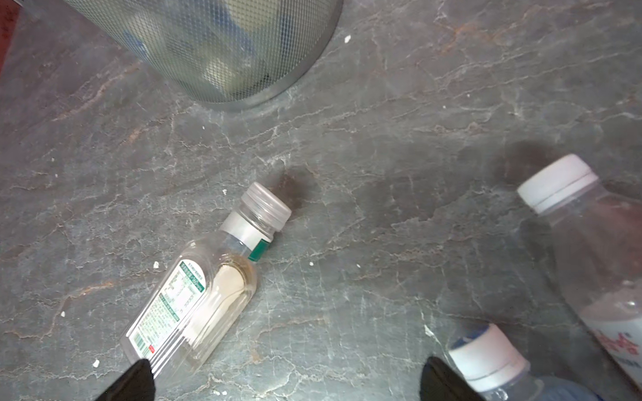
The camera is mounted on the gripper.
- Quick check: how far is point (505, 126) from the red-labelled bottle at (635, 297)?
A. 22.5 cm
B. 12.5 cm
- B
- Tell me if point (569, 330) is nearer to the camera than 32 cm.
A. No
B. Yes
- B
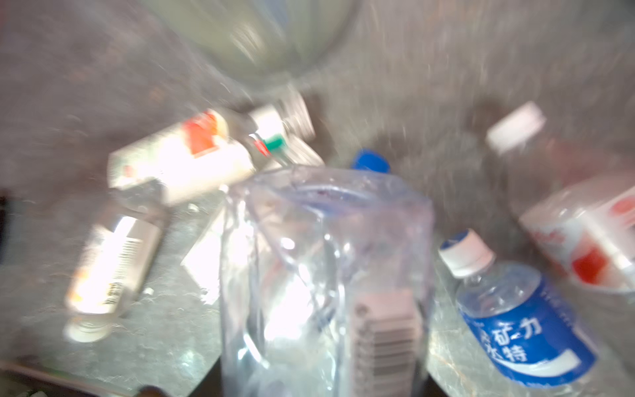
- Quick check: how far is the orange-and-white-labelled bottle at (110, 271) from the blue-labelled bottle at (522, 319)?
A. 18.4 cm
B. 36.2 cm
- B
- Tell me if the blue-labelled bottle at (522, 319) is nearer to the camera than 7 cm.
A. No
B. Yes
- A
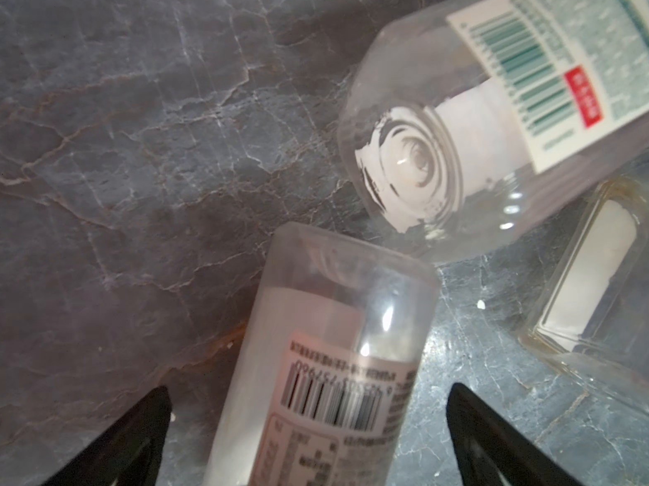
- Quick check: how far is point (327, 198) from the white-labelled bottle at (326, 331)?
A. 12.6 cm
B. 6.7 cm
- B
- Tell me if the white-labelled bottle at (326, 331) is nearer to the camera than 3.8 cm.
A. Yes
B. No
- B
